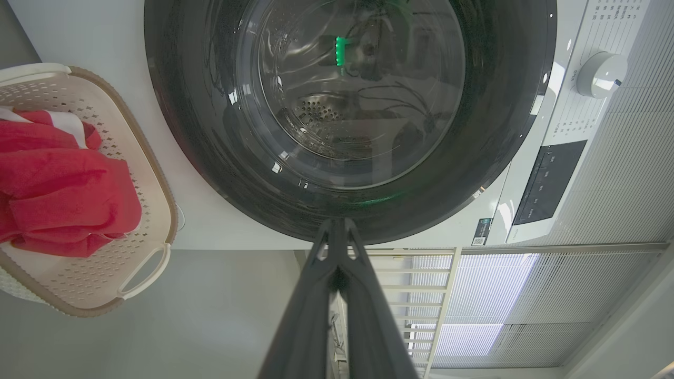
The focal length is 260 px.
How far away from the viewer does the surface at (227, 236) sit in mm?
508 millimeters

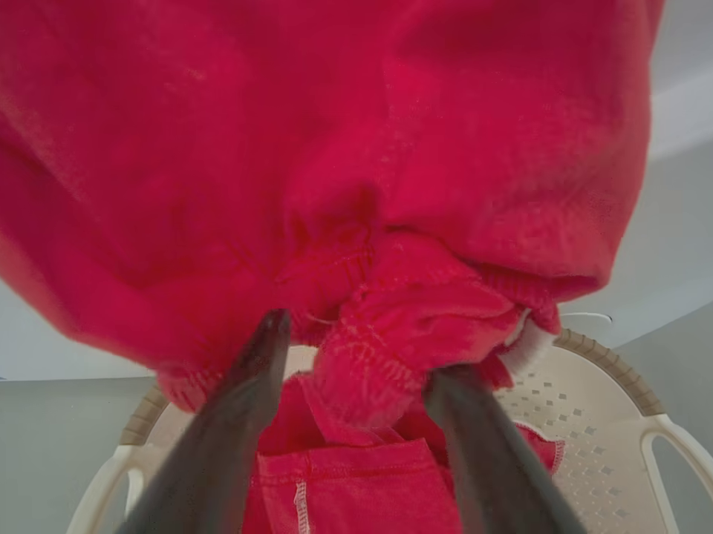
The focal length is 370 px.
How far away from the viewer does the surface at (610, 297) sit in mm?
225 millimeters

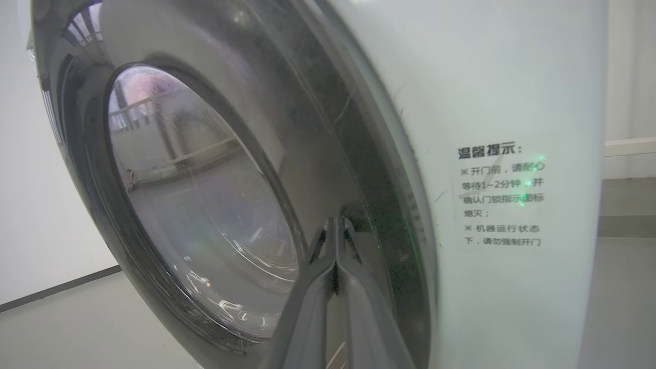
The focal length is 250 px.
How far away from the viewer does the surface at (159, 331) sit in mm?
831 millimeters

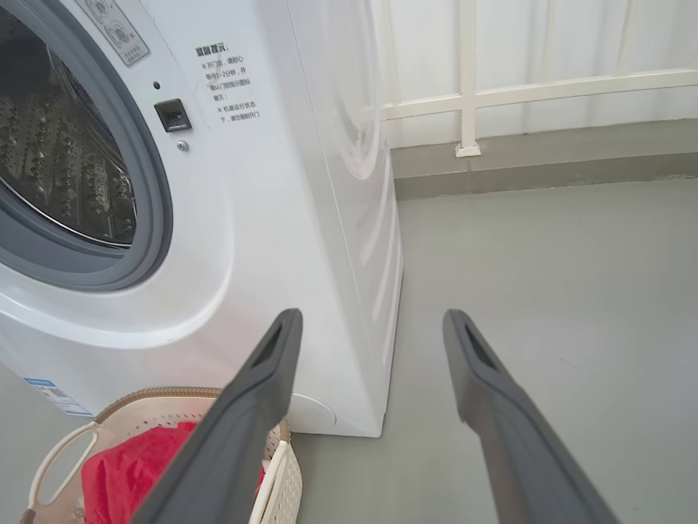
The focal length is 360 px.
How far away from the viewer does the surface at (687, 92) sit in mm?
1014 millimeters

